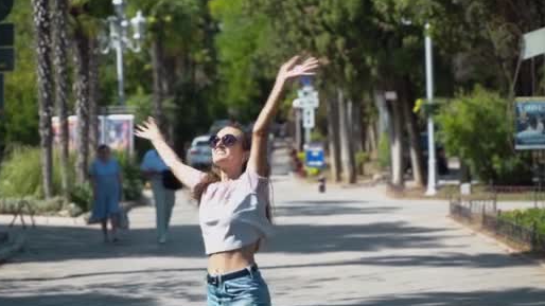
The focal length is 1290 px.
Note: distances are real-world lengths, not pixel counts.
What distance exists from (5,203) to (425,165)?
19.2 metres

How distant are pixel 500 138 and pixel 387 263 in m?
18.5

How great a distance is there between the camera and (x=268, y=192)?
22.1 feet

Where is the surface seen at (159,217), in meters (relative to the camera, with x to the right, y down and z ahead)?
(-1.81, 1.04, 20.62)

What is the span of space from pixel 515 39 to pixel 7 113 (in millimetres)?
24283

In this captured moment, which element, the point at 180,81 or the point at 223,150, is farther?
the point at 180,81

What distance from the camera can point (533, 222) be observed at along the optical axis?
1802 centimetres

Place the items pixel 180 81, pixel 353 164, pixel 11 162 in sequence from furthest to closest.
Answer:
pixel 180 81, pixel 353 164, pixel 11 162

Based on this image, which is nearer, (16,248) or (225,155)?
(225,155)

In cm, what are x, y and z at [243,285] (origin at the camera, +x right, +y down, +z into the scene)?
(-14, 66, 639)

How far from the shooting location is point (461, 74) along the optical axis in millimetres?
40332

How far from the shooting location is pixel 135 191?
36.3m

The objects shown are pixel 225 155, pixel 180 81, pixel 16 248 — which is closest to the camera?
pixel 225 155

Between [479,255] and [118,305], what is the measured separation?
6.53 metres

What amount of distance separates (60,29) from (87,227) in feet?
21.3

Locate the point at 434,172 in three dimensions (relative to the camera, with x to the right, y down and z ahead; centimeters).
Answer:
(470, 55, 3746)

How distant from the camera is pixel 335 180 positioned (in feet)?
164

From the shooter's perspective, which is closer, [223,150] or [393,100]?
[223,150]

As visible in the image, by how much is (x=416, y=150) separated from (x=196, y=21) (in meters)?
23.4

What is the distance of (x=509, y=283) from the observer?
14.1 m

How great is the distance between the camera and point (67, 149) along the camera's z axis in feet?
103

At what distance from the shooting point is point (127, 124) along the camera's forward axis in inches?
1700

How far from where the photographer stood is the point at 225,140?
660cm
